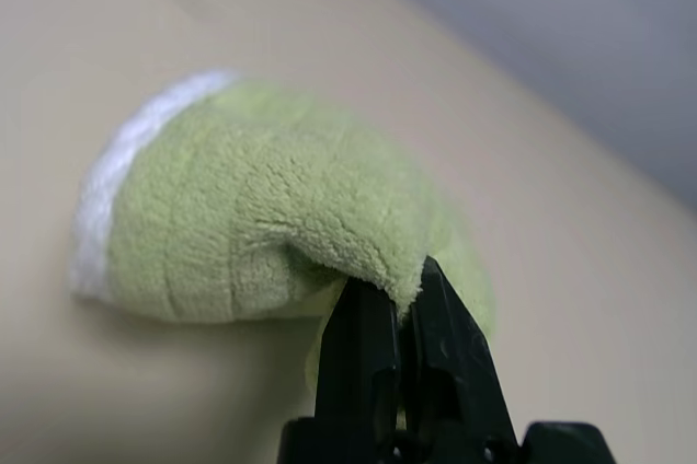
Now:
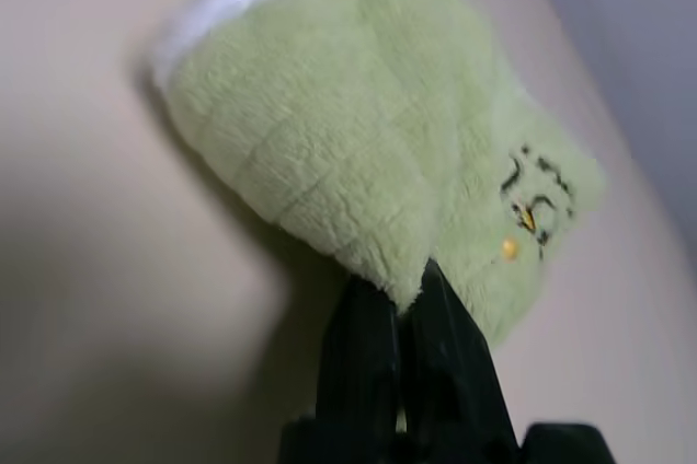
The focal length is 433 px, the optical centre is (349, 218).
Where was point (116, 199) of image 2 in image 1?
out of view
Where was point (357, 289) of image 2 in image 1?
on the gripper
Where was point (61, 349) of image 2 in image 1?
out of view
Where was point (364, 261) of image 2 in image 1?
moved
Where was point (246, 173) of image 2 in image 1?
moved
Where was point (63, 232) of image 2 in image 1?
out of view
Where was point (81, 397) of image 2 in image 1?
out of view
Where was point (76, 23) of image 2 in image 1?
out of view
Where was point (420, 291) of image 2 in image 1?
on the gripper
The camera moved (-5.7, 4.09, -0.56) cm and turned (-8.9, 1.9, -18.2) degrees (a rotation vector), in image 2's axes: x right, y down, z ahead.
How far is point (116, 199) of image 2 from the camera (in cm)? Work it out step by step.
Same point in image 1: out of view, so can't triangulate
Depth by eye ≈ 9.1 cm
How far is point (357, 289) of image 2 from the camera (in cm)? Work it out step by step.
Same point in image 1: it moves with the camera, so can't triangulate
Depth by eye ≈ 8.9 cm
